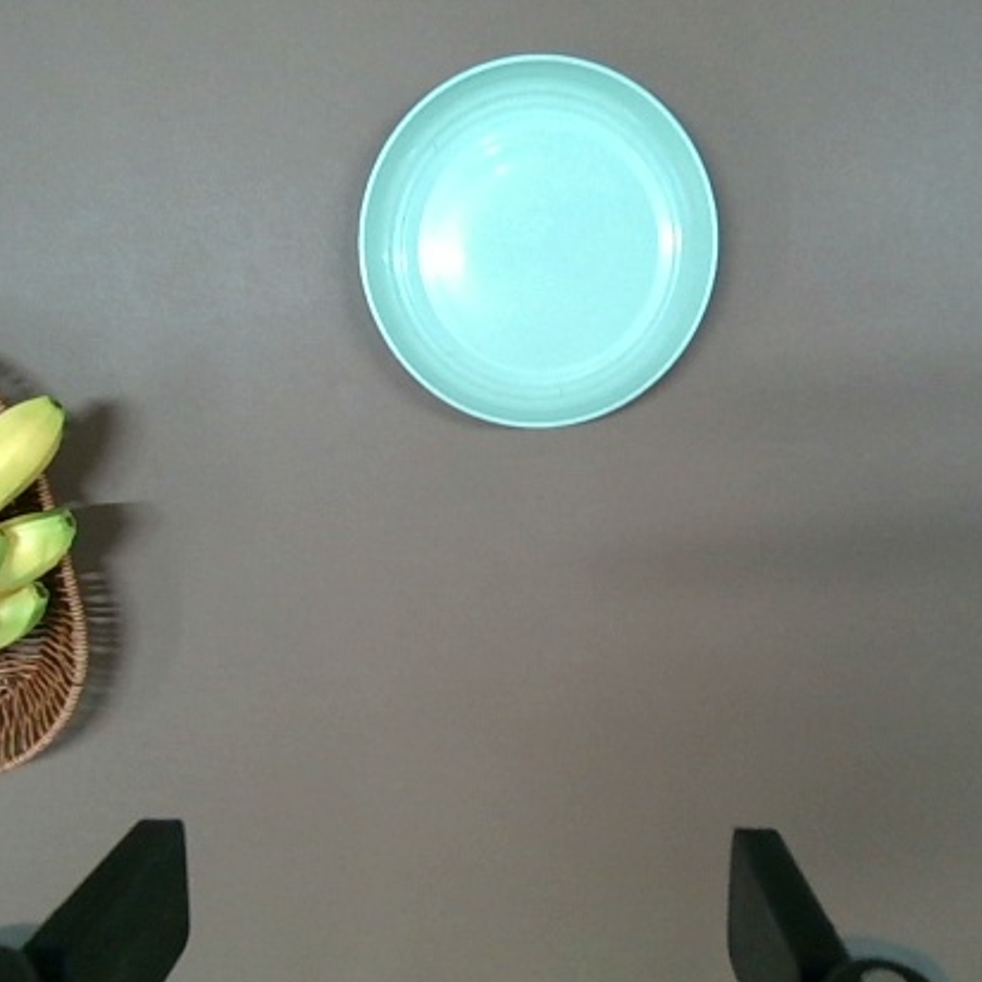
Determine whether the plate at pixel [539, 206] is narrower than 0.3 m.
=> Yes.
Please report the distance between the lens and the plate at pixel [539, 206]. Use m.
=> ~0.523 m.
